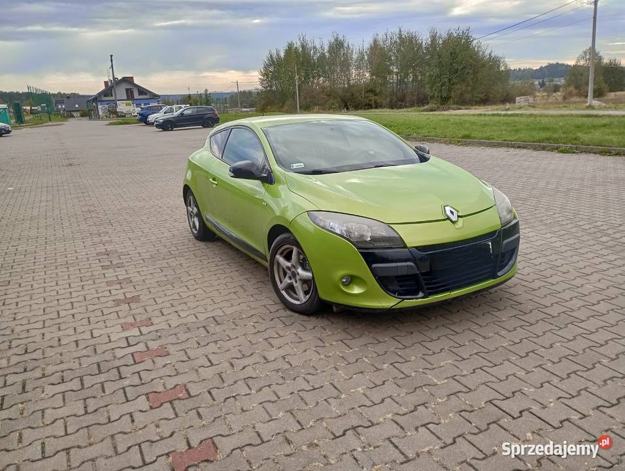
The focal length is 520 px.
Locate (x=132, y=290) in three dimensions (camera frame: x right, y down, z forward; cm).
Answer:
(-178, 54, 518)

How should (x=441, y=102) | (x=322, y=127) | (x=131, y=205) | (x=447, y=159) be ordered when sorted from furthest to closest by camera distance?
(x=441, y=102), (x=447, y=159), (x=131, y=205), (x=322, y=127)

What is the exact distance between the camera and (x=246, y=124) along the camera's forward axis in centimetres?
570

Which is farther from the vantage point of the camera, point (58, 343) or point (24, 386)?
point (58, 343)

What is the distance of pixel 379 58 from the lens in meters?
64.2

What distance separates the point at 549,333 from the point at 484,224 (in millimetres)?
923

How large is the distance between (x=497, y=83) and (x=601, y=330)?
54718mm

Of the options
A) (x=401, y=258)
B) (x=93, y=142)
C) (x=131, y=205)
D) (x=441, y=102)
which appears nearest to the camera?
(x=401, y=258)

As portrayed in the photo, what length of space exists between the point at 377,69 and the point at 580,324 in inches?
2513

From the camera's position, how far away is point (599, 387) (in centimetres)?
312

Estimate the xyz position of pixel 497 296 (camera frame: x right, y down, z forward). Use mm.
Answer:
(1621, 529, 4590)

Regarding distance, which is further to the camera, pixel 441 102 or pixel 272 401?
pixel 441 102

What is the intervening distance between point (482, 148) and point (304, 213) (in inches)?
527

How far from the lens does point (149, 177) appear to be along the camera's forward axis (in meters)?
13.4

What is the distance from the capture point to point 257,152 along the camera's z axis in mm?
5160

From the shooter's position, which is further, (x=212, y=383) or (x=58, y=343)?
(x=58, y=343)

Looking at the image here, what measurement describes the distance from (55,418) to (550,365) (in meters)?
3.07

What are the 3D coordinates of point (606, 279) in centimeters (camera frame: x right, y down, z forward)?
(273, 40, 488)

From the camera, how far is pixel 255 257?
16.8 ft

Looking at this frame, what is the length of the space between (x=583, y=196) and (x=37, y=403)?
8175mm

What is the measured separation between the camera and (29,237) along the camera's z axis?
24.6 ft

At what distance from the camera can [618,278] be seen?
16.0 ft

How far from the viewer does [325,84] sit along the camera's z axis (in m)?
68.1
